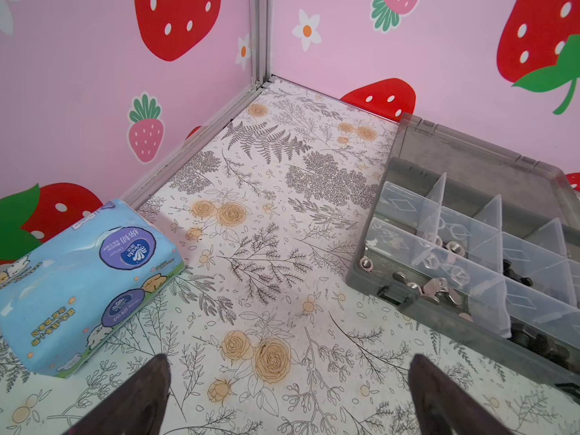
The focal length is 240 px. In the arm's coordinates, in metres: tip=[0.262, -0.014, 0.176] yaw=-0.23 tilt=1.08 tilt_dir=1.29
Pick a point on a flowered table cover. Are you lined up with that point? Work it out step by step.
Flowered table cover: at (272, 232)
Going straight down, the gripper lands at: (270, 394)
Offset right in the picture: about -0.005 m
Offset up in the picture: about 0.174 m
Picture right, in the arm's axes = (cos(yaw), sin(yaw)) = (cos(-0.23), sin(-0.23)) = (0.974, -0.228)
Picture up, in the arm's axes = (-sin(yaw), cos(yaw)) = (0.228, 0.974)
Move = offset right * picture right + offset up * picture up = -0.005 * (0.974, -0.228) + 0.174 * (0.228, 0.974) = (0.035, 0.171) m
New position = tip + move = (0.262, -0.014) + (0.035, 0.171) = (0.297, 0.157) m
Distance to move = sqrt(0.035^2 + 0.171^2) = 0.175 m
Lined up (within 0.02 m)? 0.175 >= 0.02, so no
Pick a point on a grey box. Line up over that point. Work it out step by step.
Grey box: at (373, 290)
Going straight down, the gripper lands at: (270, 394)
Offset right in the picture: about 0.111 m
Offset up in the picture: about 0.091 m
Picture right, in the arm's axes = (cos(yaw), sin(yaw)) = (cos(-0.23), sin(-0.23)) = (0.974, -0.228)
Picture up, in the arm's axes = (-sin(yaw), cos(yaw)) = (0.228, 0.974)
Move = offset right * picture right + offset up * picture up = 0.111 * (0.974, -0.228) + 0.091 * (0.228, 0.974) = (0.129, 0.063) m
New position = tip + move = (0.262, -0.014) + (0.129, 0.063) = (0.391, 0.049) m
Distance to move = sqrt(0.129^2 + 0.063^2) = 0.144 m
Lined up to begin with (within 0.02 m)? 0.144 >= 0.02, so no
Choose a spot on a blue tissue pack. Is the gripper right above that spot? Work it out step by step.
Blue tissue pack: at (76, 287)
Going straight down, the gripper lands at: (270, 394)
Offset right in the picture: about -0.169 m
Offset up in the picture: about 0.069 m
Picture right, in the arm's axes = (cos(yaw), sin(yaw)) = (cos(-0.23), sin(-0.23)) = (0.974, -0.228)
Picture up, in the arm's axes = (-sin(yaw), cos(yaw)) = (0.228, 0.974)
Move = offset right * picture right + offset up * picture up = -0.169 * (0.974, -0.228) + 0.069 * (0.228, 0.974) = (-0.149, 0.106) m
New position = tip + move = (0.262, -0.014) + (-0.149, 0.106) = (0.113, 0.092) m
Distance to move = sqrt((-0.149)^2 + 0.106^2) = 0.183 m
Lined up (within 0.02 m)? 0.183 >= 0.02, so no
